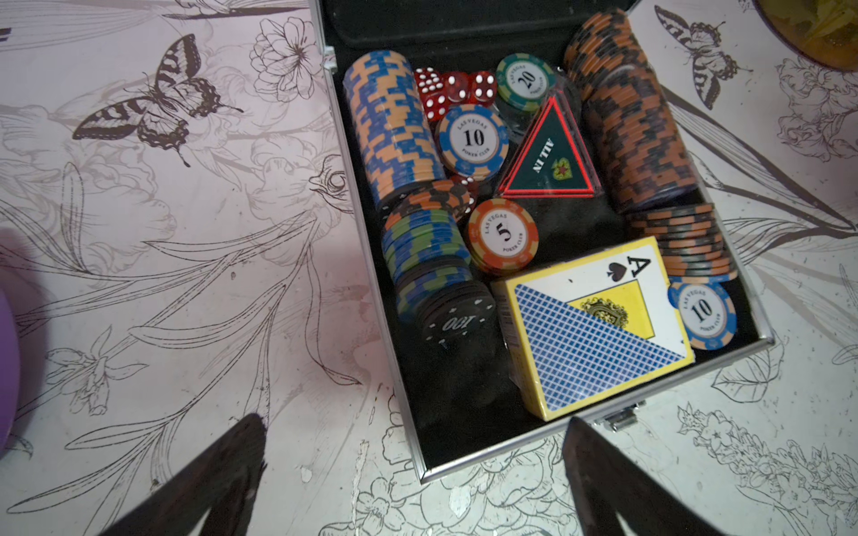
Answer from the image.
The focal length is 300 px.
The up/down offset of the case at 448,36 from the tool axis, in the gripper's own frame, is 12 cm up.
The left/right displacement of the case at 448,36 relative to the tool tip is 2 cm to the right.
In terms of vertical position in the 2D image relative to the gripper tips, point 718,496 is further down.
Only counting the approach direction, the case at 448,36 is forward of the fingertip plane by 14 cm.
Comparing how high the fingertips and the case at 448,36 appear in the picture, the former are lower.
